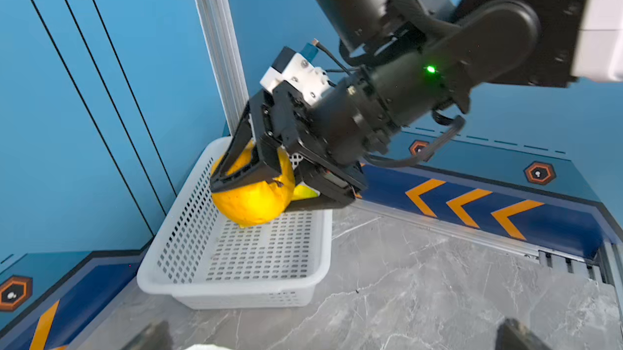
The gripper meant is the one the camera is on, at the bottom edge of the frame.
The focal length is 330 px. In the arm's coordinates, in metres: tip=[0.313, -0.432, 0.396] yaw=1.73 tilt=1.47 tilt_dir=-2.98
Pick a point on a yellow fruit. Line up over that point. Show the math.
Yellow fruit: pixel (251, 205)
Going straight down, the gripper lands: below the picture
Error right in the picture ≈ -0.076 m
Error up in the picture ≈ 0.174 m
Picture right, in the arm's axes = (cos(yaw), sin(yaw)) = (cos(1.73), sin(1.73)) = (-0.159, 0.987)
Picture up, in the arm's axes = (-sin(yaw), cos(yaw)) = (-0.987, -0.159)
Move = error right × picture right + error up × picture up = -0.076 × (-0.159, 0.987) + 0.174 × (-0.987, -0.159) = (-0.160, -0.103) m
Goal = tip + move = (0.313, -0.432) + (-0.160, -0.103) = (0.153, -0.535) m
Distance to move = √((-0.160)² + (-0.103)²) = 0.190 m
Lined up to begin with (within 0.02 m)? 0.190 ≥ 0.02, so no
